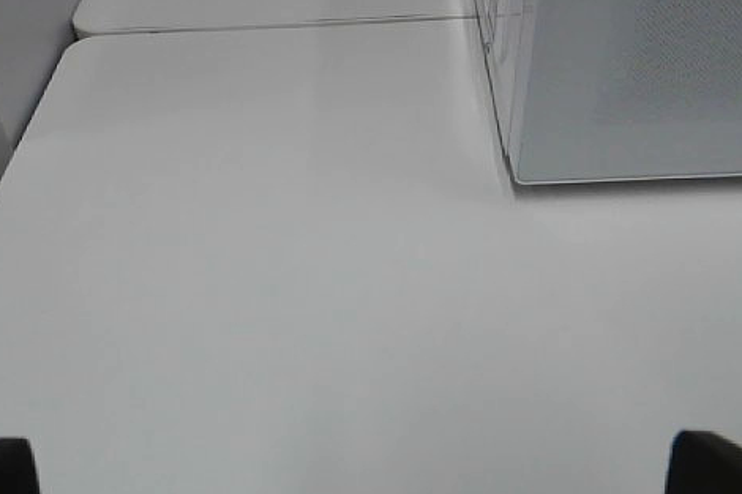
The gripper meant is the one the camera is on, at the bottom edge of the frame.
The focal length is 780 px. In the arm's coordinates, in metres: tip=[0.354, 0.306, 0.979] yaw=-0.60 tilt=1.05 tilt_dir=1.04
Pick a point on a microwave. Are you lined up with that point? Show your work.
Microwave: pixel (646, 60)
Going straight down, the gripper lands: below the image
Gap right in the image ≈ 0.146 m
Gap up in the image ≈ 0.316 m
Image right, in the arm's axes = (cos(yaw), sin(yaw)) = (cos(-0.60), sin(-0.60)) = (0.825, -0.565)
Image up, in the arm's axes = (-sin(yaw), cos(yaw)) = (0.565, 0.825)
Move = gap right · image right + gap up · image up = 0.146 · (0.825, -0.565) + 0.316 · (0.565, 0.825) = (0.299, 0.178) m
Target = tip + move = (0.354, 0.306) + (0.299, 0.178) = (0.653, 0.484) m
Length of the move = √(0.299² + 0.178²) = 0.348 m
Lined up (within 0.02 m)? 0.348 ≥ 0.02, so no
